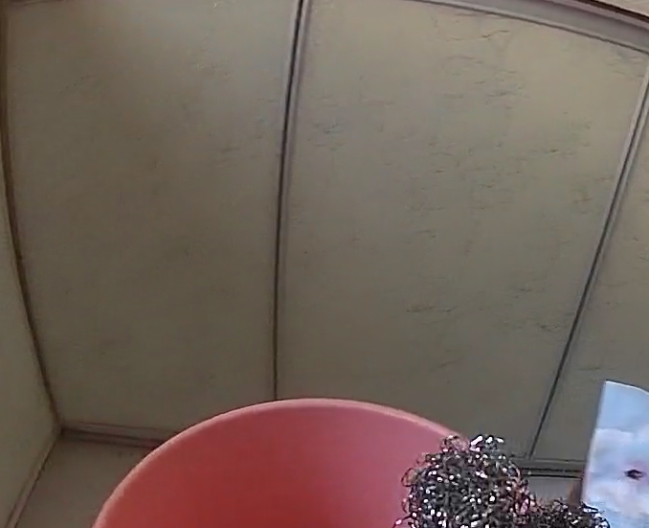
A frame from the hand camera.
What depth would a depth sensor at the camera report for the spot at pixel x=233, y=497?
about 324 millimetres

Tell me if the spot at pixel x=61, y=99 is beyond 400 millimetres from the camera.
yes

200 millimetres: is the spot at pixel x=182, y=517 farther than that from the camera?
yes

